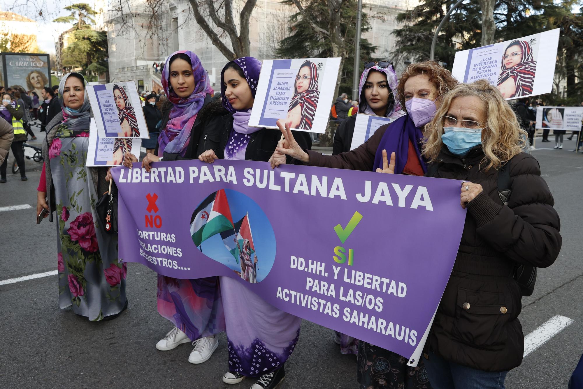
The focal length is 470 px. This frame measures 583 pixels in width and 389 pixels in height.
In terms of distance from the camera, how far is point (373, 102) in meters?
2.91

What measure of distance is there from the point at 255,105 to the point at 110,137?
4.31ft

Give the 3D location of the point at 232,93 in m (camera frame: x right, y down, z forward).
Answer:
(-0.33, -0.57, 2.63)

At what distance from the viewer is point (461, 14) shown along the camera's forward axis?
87.4 feet

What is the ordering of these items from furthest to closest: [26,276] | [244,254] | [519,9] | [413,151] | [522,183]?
[519,9], [26,276], [244,254], [413,151], [522,183]

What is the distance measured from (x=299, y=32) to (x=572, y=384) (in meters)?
28.2

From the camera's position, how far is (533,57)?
2.70 metres

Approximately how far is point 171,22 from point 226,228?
146 ft

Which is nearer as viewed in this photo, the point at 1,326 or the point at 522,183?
the point at 522,183

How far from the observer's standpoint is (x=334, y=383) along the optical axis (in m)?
2.73

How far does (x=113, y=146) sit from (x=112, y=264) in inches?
35.1

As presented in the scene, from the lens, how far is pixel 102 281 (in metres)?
3.46

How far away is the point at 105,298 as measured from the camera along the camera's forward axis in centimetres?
347

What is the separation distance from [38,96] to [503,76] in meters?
22.9

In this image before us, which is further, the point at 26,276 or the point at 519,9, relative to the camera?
the point at 519,9

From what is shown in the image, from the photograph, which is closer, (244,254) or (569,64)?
(244,254)

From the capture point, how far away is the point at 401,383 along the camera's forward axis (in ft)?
7.03

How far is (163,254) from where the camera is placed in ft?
9.53

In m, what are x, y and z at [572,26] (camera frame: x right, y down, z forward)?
(17.08, -10.19, 28.33)

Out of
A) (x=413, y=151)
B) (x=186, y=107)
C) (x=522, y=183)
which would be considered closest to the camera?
(x=522, y=183)

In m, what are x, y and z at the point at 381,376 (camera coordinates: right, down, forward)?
(0.41, 0.83, 2.13)

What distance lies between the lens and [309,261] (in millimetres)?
2211

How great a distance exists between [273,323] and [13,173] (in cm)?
923
